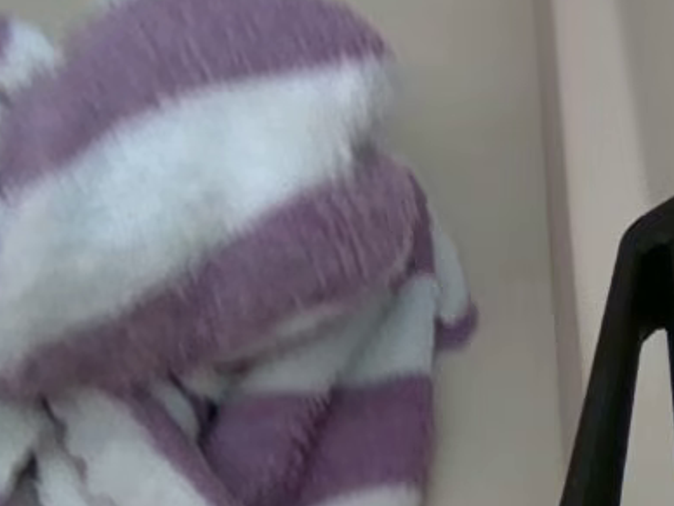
Distance of the point at x=396, y=6 from the lens? In centimetres, please.

approximately 36.6 cm

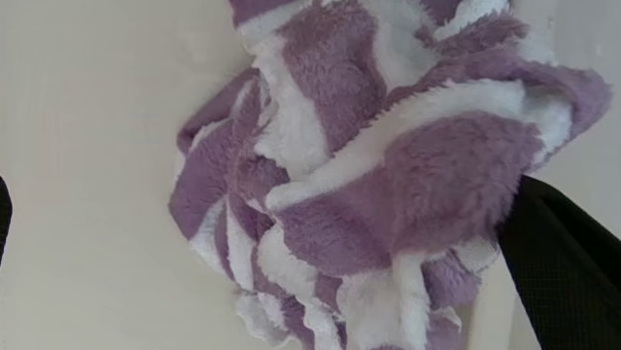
Distance of the point at x=222, y=98 from the lens? In centimetres, please.

approximately 28.7 cm

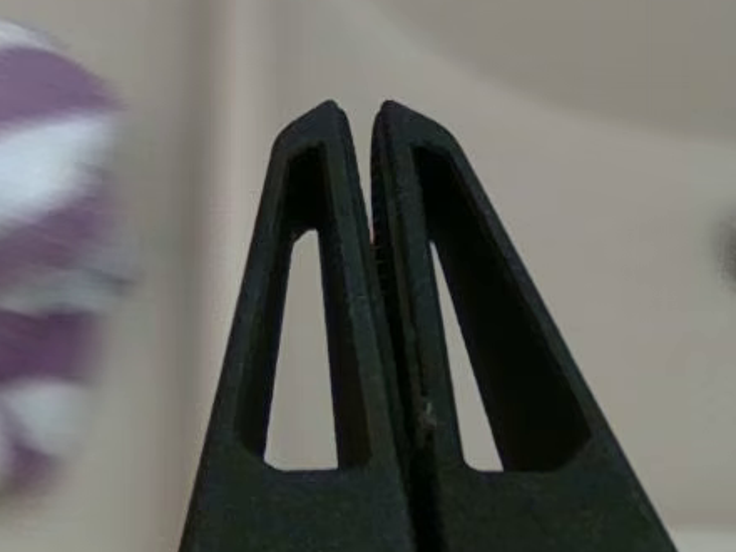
Distance of the point at x=159, y=323 from the lens? In centimetres, please.

approximately 36.5 cm

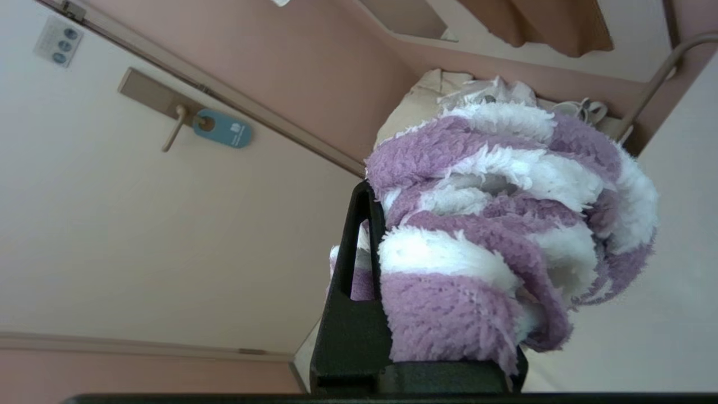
Distance of the point at x=631, y=296 from the lens? In centimetres, please.

approximately 37.5 cm

